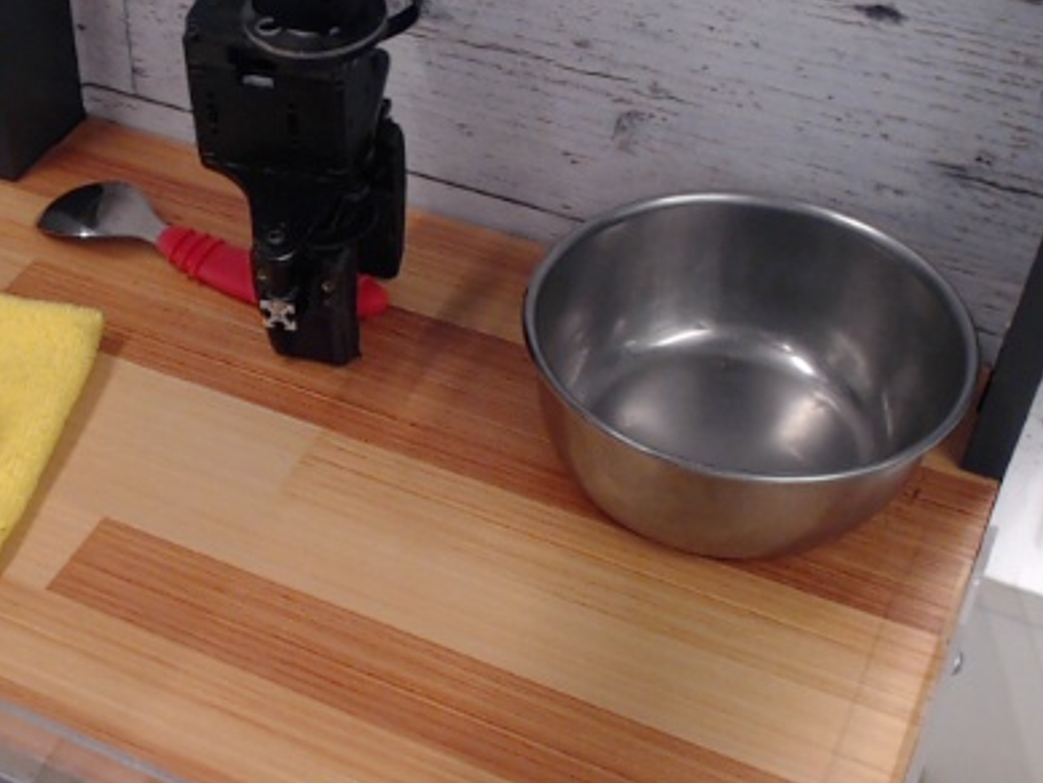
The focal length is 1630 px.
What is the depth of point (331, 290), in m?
0.472
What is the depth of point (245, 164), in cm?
47.5
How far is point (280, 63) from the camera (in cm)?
43.8
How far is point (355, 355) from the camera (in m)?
0.503
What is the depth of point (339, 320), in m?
0.480
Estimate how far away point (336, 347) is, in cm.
49.3
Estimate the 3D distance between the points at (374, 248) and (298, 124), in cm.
8.3
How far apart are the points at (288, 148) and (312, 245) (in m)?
0.028
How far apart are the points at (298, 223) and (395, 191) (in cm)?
6.7
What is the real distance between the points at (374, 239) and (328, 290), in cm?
6.5
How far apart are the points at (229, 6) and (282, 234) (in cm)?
6.5
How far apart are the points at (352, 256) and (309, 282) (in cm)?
1.5
